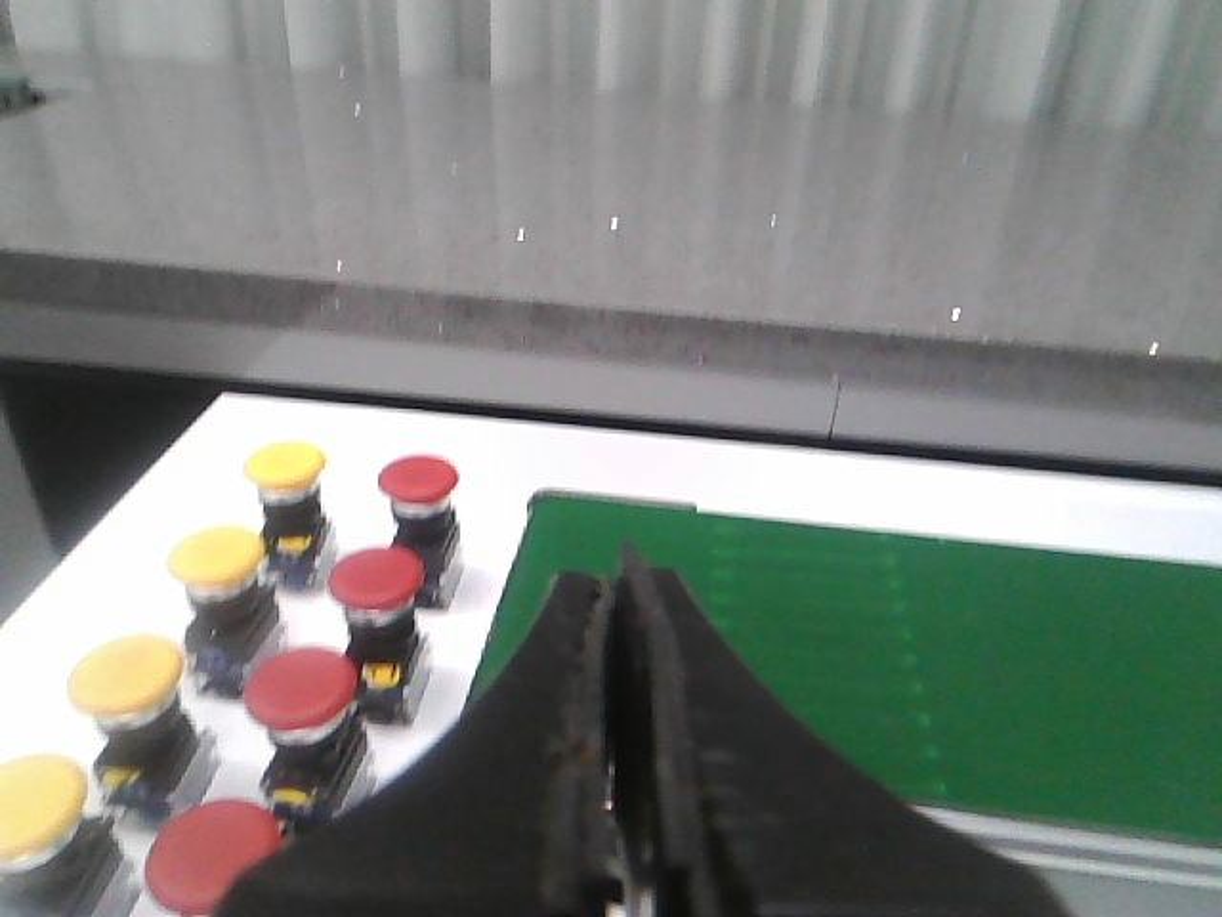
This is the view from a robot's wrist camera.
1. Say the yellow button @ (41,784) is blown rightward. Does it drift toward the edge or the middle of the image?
the middle
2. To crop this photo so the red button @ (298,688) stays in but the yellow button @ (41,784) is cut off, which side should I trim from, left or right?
left
